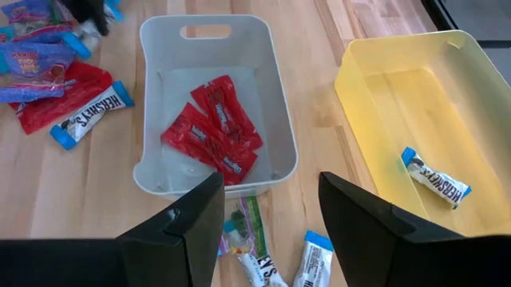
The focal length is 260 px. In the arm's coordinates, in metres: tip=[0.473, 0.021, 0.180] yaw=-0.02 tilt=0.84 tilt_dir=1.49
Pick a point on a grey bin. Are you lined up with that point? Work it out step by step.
Grey bin: at (281, 119)
Spot straight below the gripper: (253, 236)
Error right in the image ≈ 0.024 m
Error up in the image ≈ 0.105 m
Image right, in the arm's axes = (cos(yaw), sin(yaw)) = (cos(-0.02), sin(-0.02)) = (1.000, -0.020)
Image up, in the arm's axes = (-sin(yaw), cos(yaw)) = (0.020, 1.000)
Move = error right × image right + error up × image up = 0.024 × (1.000, -0.020) + 0.105 × (0.020, 1.000) = (0.026, 0.105) m
New position = tip + move = (0.473, 0.021) + (0.026, 0.105) = (0.499, 0.126) m
Distance to move = √(0.026² + 0.105²) = 0.108 m
Lined up (within 0.02 m)? 0.108 ≥ 0.02, so no
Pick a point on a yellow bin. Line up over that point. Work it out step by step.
Yellow bin: at (479, 80)
Spot straight below the gripper: (253, 236)
Error right in the image ≈ 0.298 m
Error up in the image ≈ 0.197 m
Image right, in the arm's axes = (cos(yaw), sin(yaw)) = (cos(-0.02), sin(-0.02)) = (1.000, -0.020)
Image up, in the arm's axes = (-sin(yaw), cos(yaw)) = (0.020, 1.000)
Move = error right × image right + error up × image up = 0.298 × (1.000, -0.020) + 0.197 × (0.020, 1.000) = (0.302, 0.191) m
New position = tip + move = (0.473, 0.021) + (0.302, 0.191) = (0.775, 0.212) m
Distance to move = √(0.302² + 0.191²) = 0.357 m
Lined up before the move (within 0.02 m)? 0.357 ≥ 0.02, so no
